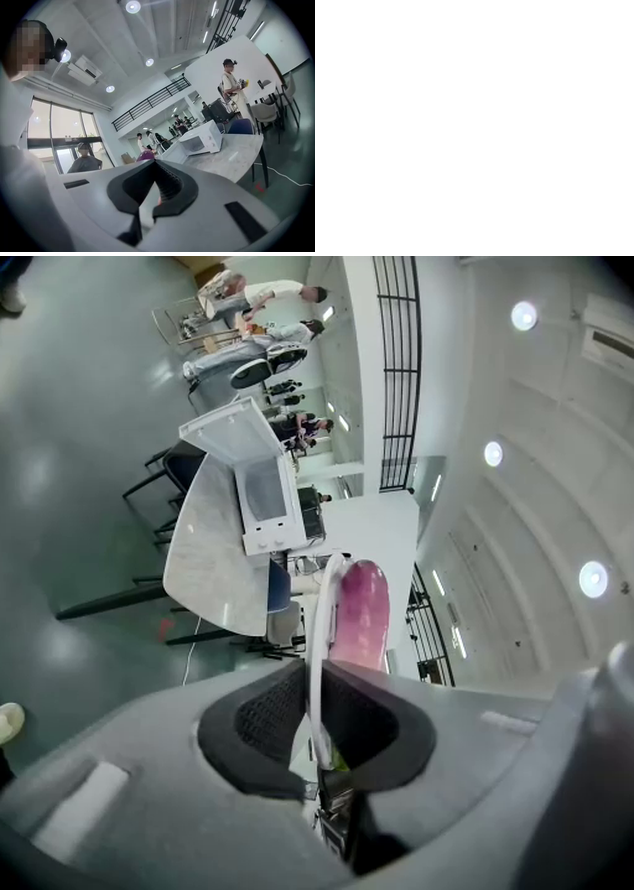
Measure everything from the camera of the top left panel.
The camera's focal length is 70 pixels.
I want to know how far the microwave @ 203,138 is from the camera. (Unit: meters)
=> 0.644 meters
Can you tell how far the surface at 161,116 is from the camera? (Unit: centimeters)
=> 524.4 centimeters
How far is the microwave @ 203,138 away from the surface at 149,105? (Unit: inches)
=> 170.4 inches
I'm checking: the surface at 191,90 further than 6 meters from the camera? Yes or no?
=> no
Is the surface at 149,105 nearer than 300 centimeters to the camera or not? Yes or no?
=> no
